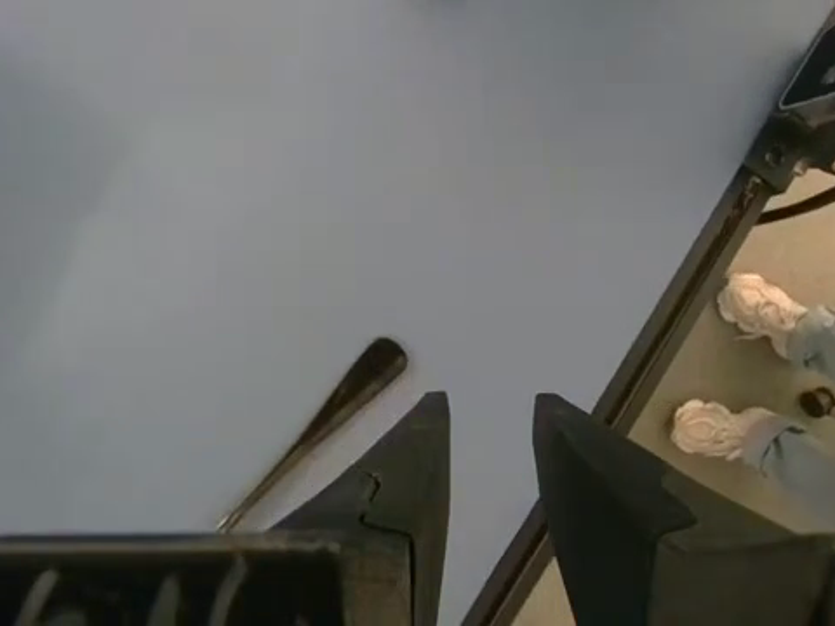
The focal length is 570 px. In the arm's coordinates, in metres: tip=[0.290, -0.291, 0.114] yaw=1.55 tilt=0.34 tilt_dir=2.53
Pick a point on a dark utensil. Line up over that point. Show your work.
Dark utensil: pixel (378, 367)
Going straight down, the gripper lands at: (412, 347)
Error right in the picture ≈ -0.014 m
Error up in the picture ≈ -0.008 m
Picture right, in the arm's axes = (cos(yaw), sin(yaw)) = (cos(1.55), sin(1.55)) = (0.021, 1.000)
Picture up, in the arm's axes = (-sin(yaw), cos(yaw)) = (-1.000, 0.021)
Move = error right × picture right + error up × picture up = -0.014 × (0.021, 1.000) + (-0.008) × (-1.000, 0.021) = (0.008, -0.014) m
New position = tip + move = (0.290, -0.291) + (0.008, -0.014) = (0.298, -0.305) m
Distance to move = √(0.008² + (-0.014)²) = 0.016 m
Lined up already (within 0.02 m)? 0.016 < 0.02, so yes
